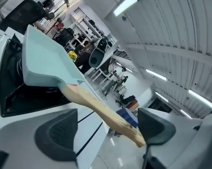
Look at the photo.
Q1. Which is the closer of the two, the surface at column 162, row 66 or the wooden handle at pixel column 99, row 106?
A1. Looks like the wooden handle at pixel column 99, row 106.

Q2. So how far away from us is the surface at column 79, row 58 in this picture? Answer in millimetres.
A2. Roughly 1522 millimetres.

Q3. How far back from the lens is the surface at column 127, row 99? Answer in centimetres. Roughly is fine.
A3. I'd say 418 centimetres.

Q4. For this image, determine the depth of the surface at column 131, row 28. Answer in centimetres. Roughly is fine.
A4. Close to 224 centimetres.

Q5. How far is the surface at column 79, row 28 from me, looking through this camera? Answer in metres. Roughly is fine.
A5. It's 2.39 metres away.

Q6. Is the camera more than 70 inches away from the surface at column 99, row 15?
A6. yes

